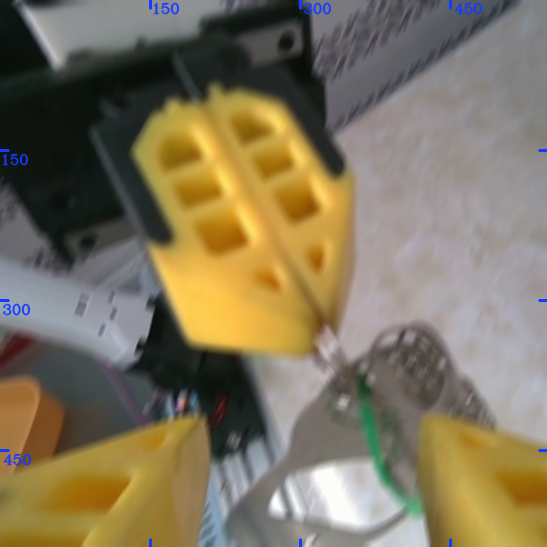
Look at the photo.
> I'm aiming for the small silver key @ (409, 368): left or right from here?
right
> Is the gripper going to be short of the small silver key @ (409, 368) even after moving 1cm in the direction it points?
Yes.
